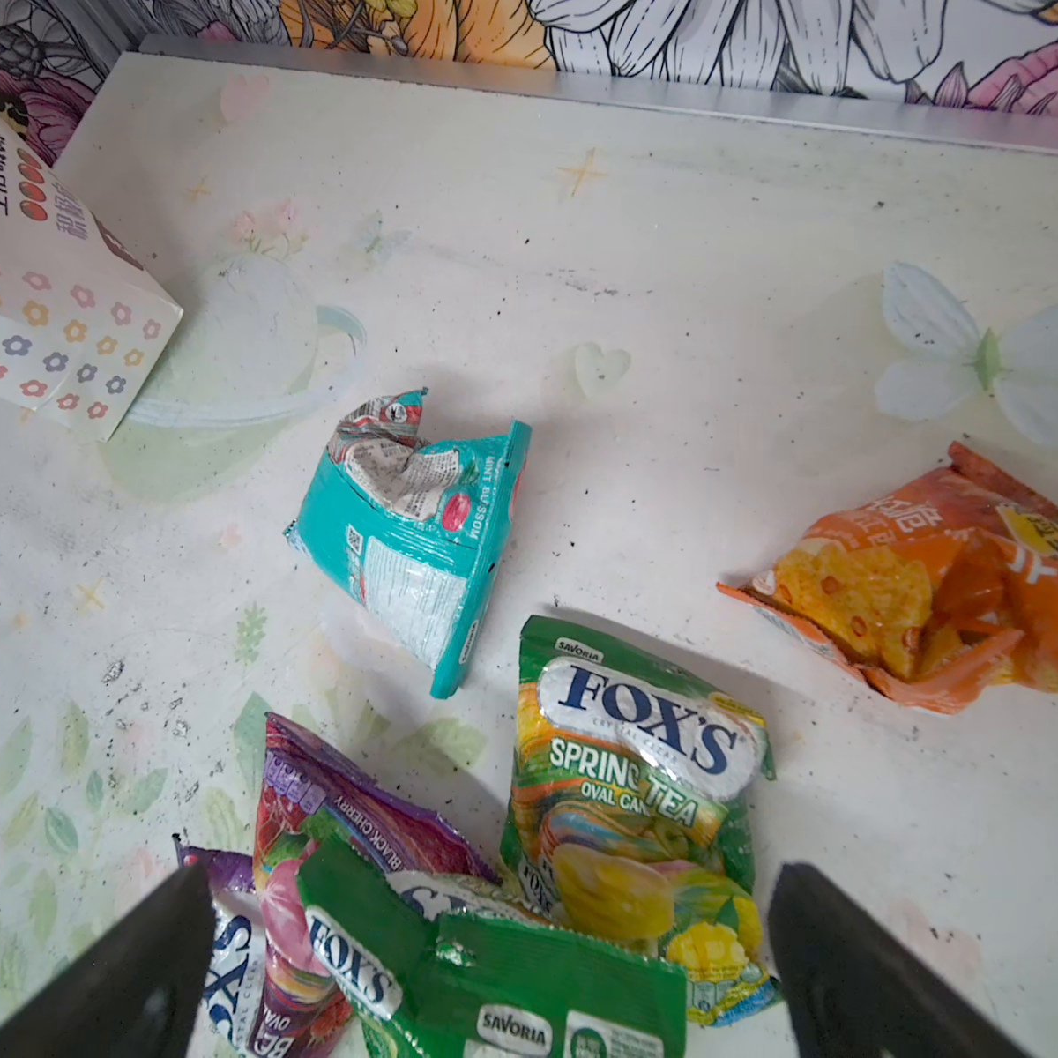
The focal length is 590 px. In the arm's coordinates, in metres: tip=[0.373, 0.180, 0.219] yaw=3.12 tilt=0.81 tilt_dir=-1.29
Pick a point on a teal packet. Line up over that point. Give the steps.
Teal packet: at (399, 526)
Going straight down, the gripper lands at: (604, 812)
Gap right in the image ~ -0.089 m
Gap up in the image ~ 0.120 m
Image right, in the arm's axes = (cos(yaw), sin(yaw)) = (cos(3.12), sin(3.12)) = (-1.000, 0.022)
Image up, in the arm's axes = (-sin(yaw), cos(yaw)) = (-0.022, -1.000)
Move = gap right * image right + gap up * image up = -0.089 * (-1.000, 0.022) + 0.120 * (-0.022, -1.000) = (0.086, -0.122) m
New position = tip + move = (0.373, 0.180) + (0.086, -0.122) = (0.459, 0.058) m
Distance to move = sqrt(0.086**2 + (-0.122)**2) = 0.149 m
Already lined up (within 0.02 m)? 0.149 >= 0.02, so no
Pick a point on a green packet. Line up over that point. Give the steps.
Green packet: at (470, 982)
Going straight down, the gripper lands at: (604, 812)
Gap right in the image ~ -0.036 m
Gap up in the image ~ -0.041 m
Image right, in the arm's axes = (cos(yaw), sin(yaw)) = (cos(3.12), sin(3.12)) = (-1.000, 0.022)
Image up, in the arm's axes = (-sin(yaw), cos(yaw)) = (-0.022, -1.000)
Move = gap right * image right + gap up * image up = -0.036 * (-1.000, 0.022) + (-0.041) * (-0.022, -1.000) = (0.037, 0.040) m
New position = tip + move = (0.373, 0.180) + (0.037, 0.040) = (0.410, 0.220) m
Distance to move = sqrt(0.037**2 + 0.040**2) = 0.054 m
Already lined up (within 0.02 m)? 0.054 >= 0.02, so no
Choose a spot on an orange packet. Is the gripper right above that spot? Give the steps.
Orange packet: at (952, 589)
Going straight down, the gripper lands at: (604, 812)
Gap right in the image ~ 0.126 m
Gap up in the image ~ 0.070 m
Image right, in the arm's axes = (cos(yaw), sin(yaw)) = (cos(3.12), sin(3.12)) = (-1.000, 0.022)
Image up, in the arm's axes = (-sin(yaw), cos(yaw)) = (-0.022, -1.000)
Move = gap right * image right + gap up * image up = 0.126 * (-1.000, 0.022) + 0.070 * (-0.022, -1.000) = (-0.128, -0.067) m
New position = tip + move = (0.373, 0.180) + (-0.128, -0.067) = (0.245, 0.113) m
Distance to move = sqrt((-0.128)**2 + (-0.067)**2) = 0.144 m
Lined up (within 0.02 m)? 0.144 >= 0.02, so no
